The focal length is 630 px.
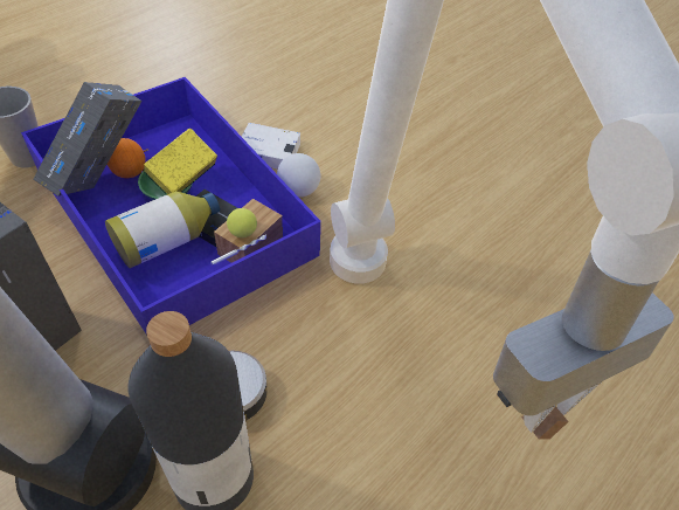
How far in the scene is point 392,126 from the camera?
654mm

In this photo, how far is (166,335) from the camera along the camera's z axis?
46.6 centimetres

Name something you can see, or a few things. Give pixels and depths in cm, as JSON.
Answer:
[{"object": "bottle", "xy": [159, 226], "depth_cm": 84.0}, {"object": "box", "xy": [271, 143], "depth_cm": 103.1}, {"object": "sponge", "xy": [180, 163], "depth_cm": 92.0}]

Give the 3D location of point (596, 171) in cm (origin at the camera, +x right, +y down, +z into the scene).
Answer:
(14.4, -4.7, 34.6)

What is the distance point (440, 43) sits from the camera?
1.287 m

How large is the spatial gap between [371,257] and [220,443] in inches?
15.38

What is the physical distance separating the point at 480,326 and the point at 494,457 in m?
0.186

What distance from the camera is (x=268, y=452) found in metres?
0.731

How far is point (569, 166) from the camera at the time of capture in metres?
1.071

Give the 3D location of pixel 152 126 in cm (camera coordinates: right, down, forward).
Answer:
(-30.8, -21.2, 106.8)

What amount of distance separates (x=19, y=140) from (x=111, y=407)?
0.535 metres

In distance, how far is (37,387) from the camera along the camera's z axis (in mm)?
495

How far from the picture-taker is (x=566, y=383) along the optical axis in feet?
1.368

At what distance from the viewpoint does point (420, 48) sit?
569mm
